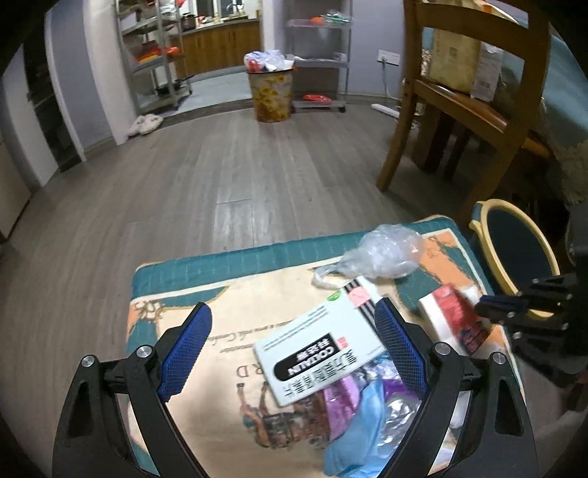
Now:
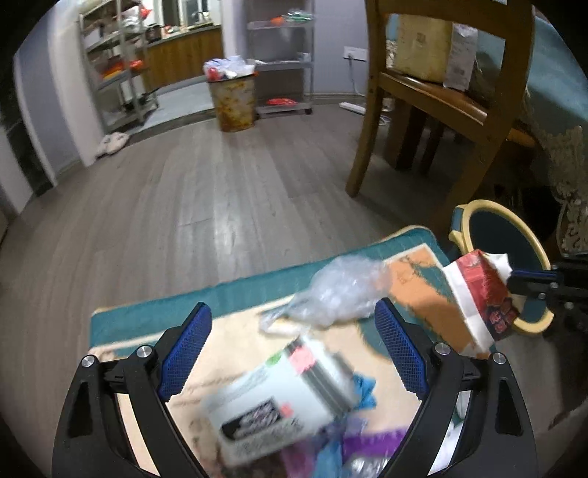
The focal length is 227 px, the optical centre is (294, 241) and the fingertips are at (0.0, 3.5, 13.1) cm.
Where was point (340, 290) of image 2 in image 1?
[384, 250]
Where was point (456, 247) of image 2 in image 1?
[476, 234]
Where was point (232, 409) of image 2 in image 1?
[286, 349]
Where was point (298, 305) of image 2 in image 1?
[347, 262]
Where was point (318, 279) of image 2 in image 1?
[365, 241]
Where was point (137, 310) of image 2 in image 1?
[190, 263]
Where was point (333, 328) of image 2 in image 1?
[374, 285]
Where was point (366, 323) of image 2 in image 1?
[401, 285]
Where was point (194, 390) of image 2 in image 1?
[246, 335]
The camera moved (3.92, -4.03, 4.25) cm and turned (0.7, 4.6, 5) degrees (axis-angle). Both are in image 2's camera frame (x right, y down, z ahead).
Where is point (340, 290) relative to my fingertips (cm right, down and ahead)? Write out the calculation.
In image 1: (384, 250)
Lens distortion: small
Corrected for the turn = (384, 250) rotated by (-0.7, -4.6, -5) degrees = (364, 246)
Disparity in y = 246 − 290 = -44 px
Pixels from centre = 246 − 241 = 5 px
Depth = (focal length × move down − pixels from centre × move ahead) ÷ disparity = (227 × (-4.03) − 5 × 4.25) ÷ (-44) = (-914.81 − 21.25) ÷ (-44) = -936.06 ÷ (-44) = 21.3 cm
Right of the camera ≈ 4.5 cm
Down from the camera ≈ 4.7 cm
Offset = (right, down, depth) − fingertips = (4.5, 4.7, 21.3) − (0.0, 3.5, 13.1) = (4.5, 1.2, 8.2) cm
Is that point where the fingertips would close? no
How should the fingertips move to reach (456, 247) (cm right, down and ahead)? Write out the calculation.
In image 1: (476, 234)
Lens distortion: too large to triangulate
Estimated depth ≈ 26.2 cm
Right of the camera ≈ 23.1 cm
Down from the camera ≈ 0.8 cm
Offset = (right, down, depth) − fingertips = (23.1, 0.8, 26.2) − (0.0, 3.5, 13.1) = (23.1, -2.7, 13.1) cm
Is that point where the fingertips would close? no
